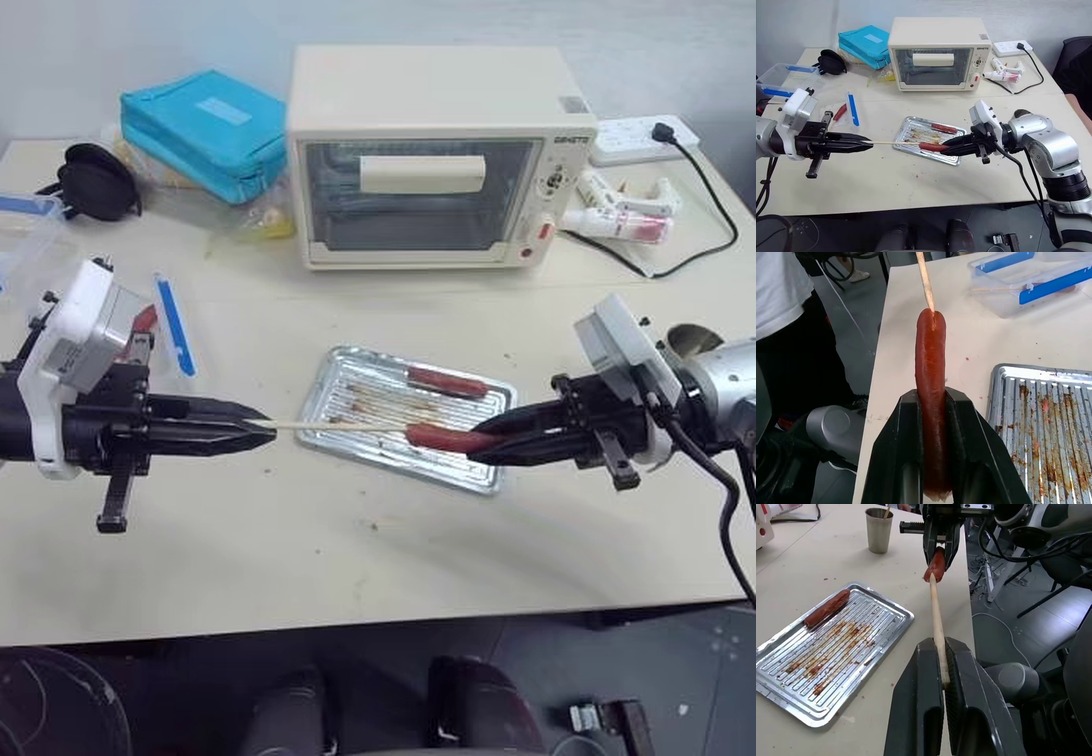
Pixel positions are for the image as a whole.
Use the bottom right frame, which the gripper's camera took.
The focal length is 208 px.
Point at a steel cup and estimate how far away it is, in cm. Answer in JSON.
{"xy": [879, 530], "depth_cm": 43.6}
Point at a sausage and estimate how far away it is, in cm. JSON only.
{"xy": [935, 562], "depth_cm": 22.7}
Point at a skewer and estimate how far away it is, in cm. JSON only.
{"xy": [936, 619], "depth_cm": 11.6}
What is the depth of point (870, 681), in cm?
27.3
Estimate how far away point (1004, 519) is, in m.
0.318
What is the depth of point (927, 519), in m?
0.253
